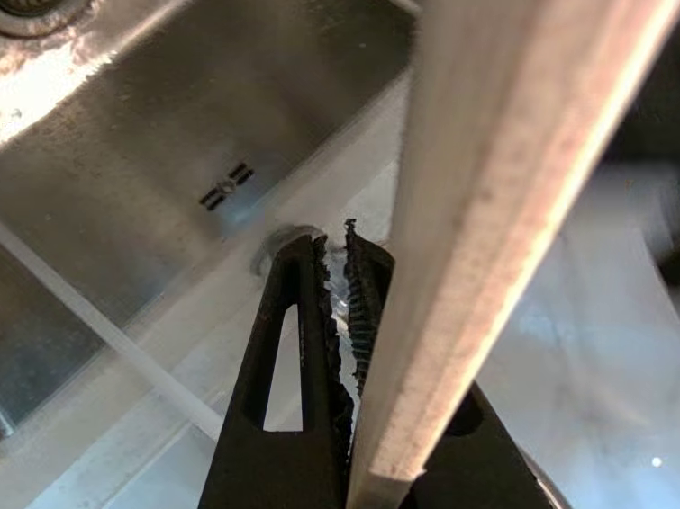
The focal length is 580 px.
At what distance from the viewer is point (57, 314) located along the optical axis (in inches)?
16.58

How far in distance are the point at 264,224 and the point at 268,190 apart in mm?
29

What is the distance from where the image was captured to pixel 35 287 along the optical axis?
0.428 metres

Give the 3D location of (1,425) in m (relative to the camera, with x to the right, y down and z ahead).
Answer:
(-0.245, 0.124, 0.385)

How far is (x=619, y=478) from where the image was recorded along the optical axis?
480 mm

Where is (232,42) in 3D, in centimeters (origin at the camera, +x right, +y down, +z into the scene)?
(-9.8, -18.9, 51.4)

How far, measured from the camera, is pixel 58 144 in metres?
0.468

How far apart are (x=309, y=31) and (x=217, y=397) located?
333 millimetres

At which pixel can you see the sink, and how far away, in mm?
(82, 184), 459 mm

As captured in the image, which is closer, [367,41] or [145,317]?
[145,317]

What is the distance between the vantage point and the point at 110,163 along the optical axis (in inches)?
18.40

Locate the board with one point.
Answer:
(496, 201)

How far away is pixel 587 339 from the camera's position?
52.8cm

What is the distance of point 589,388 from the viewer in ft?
1.673

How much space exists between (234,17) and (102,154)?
0.175m

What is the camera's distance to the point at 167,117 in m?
0.485

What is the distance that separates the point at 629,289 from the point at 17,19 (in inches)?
22.12

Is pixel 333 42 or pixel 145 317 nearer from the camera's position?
pixel 145 317
